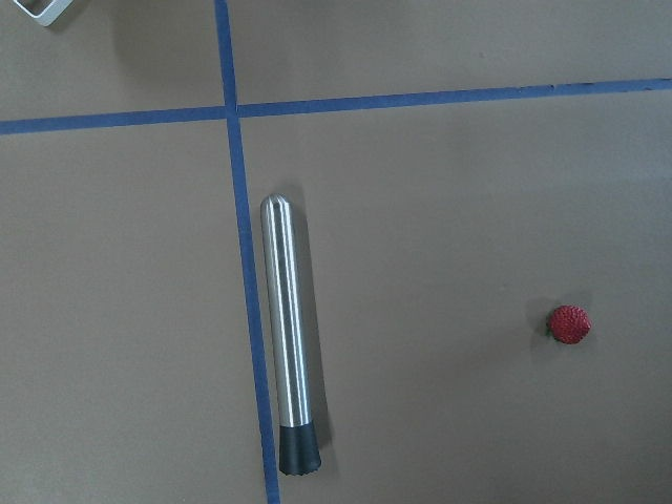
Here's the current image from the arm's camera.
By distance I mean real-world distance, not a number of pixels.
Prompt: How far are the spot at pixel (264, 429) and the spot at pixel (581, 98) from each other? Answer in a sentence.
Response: Between the spot at pixel (264, 429) and the spot at pixel (581, 98), the distance is 379 mm.

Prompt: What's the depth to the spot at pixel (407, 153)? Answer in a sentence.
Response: Looking through the camera, the spot at pixel (407, 153) is about 396 mm away.

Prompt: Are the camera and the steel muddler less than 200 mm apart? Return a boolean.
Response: false

